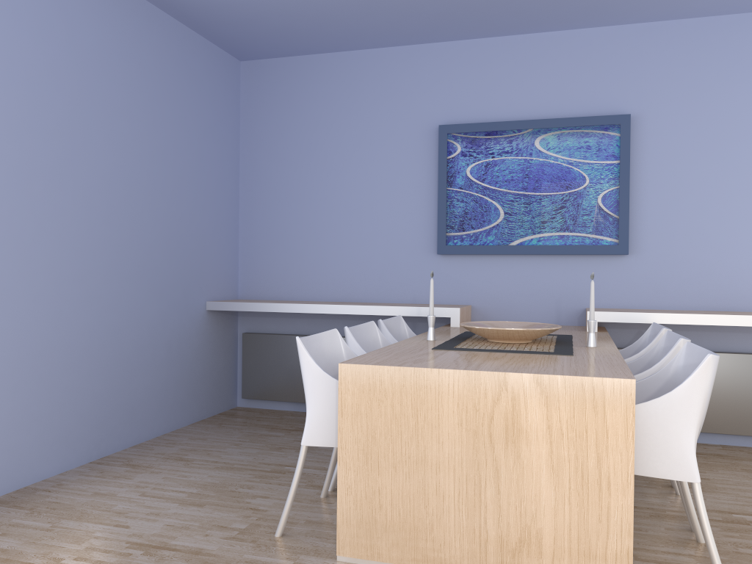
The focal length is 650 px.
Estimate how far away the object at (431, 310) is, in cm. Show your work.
Opposite edges: (431, 273), (431, 341)
True size ≈ 34.0 cm
Apparent size = 341 − 273 = 68 px
Depth = focal length × true size / apparent size = 650 × 34.0 / 68 = 325.0 cm
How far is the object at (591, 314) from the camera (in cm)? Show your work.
Opposite edges: (592, 273), (592, 347)
True size ≈ 34.3 cm
Apparent size = 347 − 273 = 74 px
Depth = focal length × true size / apparent size = 650 × 34.3 / 74 = 301.3 cm
